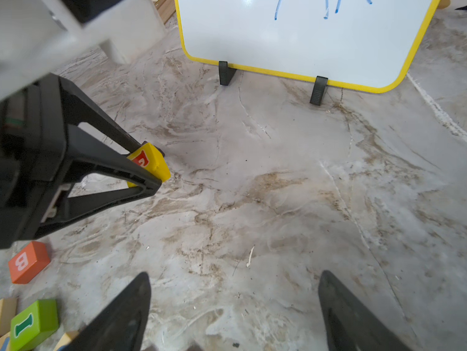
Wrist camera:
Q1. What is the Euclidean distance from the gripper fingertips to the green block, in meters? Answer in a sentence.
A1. I'd put it at 0.225 metres.

